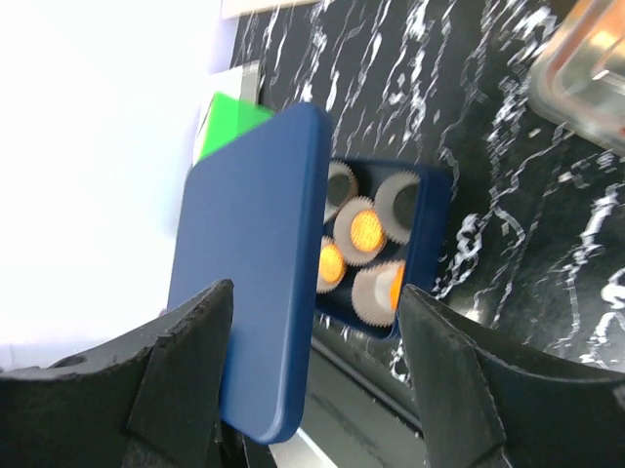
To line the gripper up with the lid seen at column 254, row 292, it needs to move 0.03 meters left.
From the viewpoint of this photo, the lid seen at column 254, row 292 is 0.21 meters away.
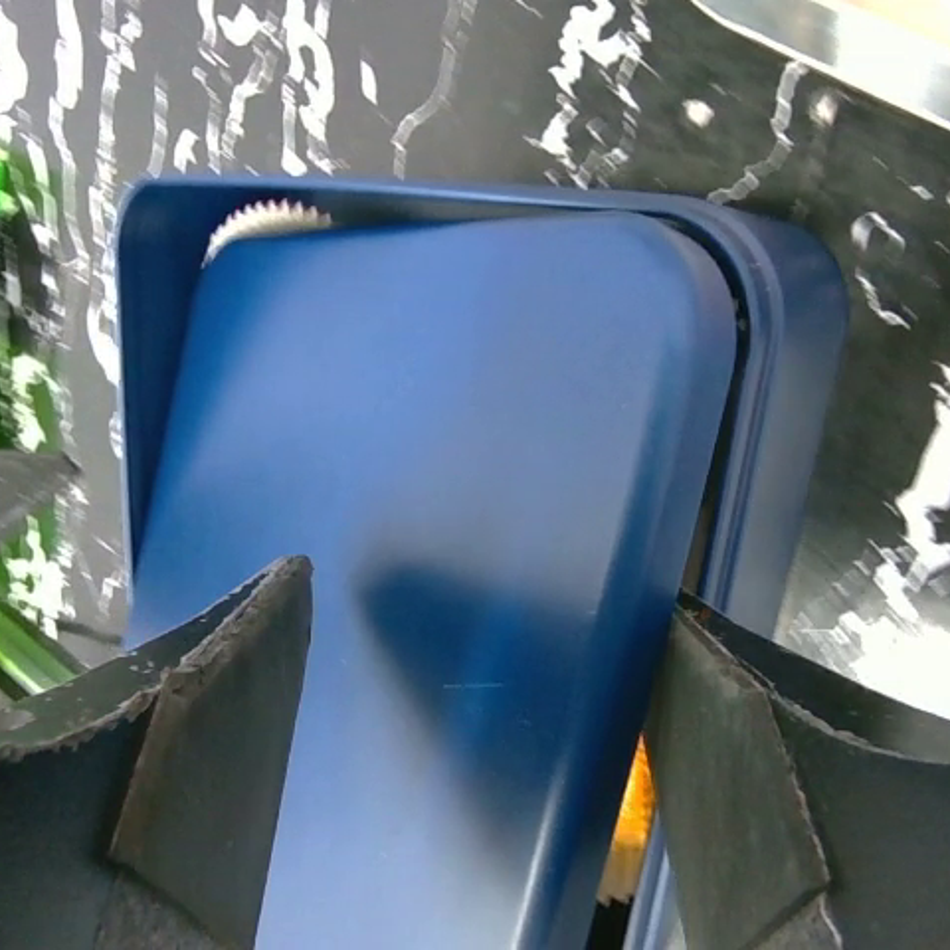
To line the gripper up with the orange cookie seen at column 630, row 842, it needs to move 0.03 meters right.
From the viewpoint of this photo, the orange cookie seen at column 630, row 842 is 0.14 meters away.
